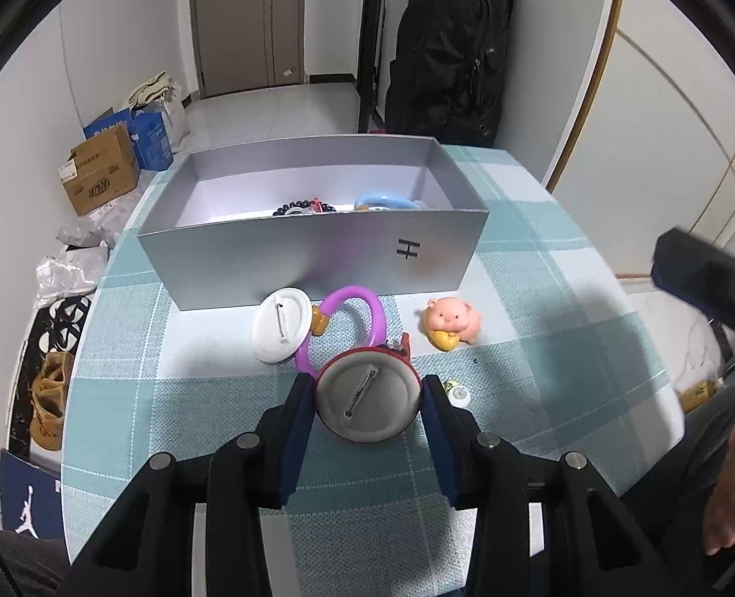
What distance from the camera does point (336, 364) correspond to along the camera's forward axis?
107mm

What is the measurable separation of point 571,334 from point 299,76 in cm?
251.1

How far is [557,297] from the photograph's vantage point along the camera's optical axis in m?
0.192

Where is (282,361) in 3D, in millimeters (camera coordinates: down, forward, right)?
(33, 152, -45)

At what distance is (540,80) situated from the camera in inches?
12.52

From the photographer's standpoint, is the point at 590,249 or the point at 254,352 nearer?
the point at 254,352

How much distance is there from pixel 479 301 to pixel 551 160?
335 mm

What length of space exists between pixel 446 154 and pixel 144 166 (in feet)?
4.064

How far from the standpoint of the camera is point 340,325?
0.169m

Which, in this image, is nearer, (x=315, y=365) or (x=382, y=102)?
(x=315, y=365)

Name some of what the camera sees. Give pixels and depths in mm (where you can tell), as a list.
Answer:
- bead bracelet (300, 205)
- white badge (282, 324): 149 mm
- grey open box (312, 254): 148 mm
- round red-rimmed pin badge (368, 400): 108 mm
- small white clip (457, 392): 145 mm
- purple ring bracelet (352, 324)

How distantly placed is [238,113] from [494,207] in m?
1.848

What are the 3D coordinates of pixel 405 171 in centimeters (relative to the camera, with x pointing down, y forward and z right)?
(-9.8, 21.8, 2.9)

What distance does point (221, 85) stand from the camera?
1.733 metres

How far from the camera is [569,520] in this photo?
0.043 meters

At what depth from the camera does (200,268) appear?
0.142 metres

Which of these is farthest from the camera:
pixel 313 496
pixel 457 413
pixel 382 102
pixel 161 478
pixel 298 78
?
pixel 298 78

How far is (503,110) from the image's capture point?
43.1cm
